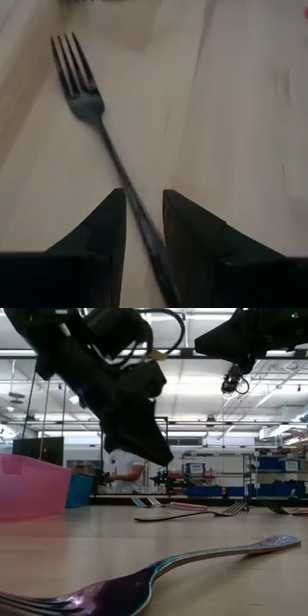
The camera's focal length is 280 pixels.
TCP correction for the dark grey fork @ (82, 92)	left 1.6 inches, then up 1.2 inches
fingertips to the dark grey fork @ (82, 92) along approach axis	4.3 inches
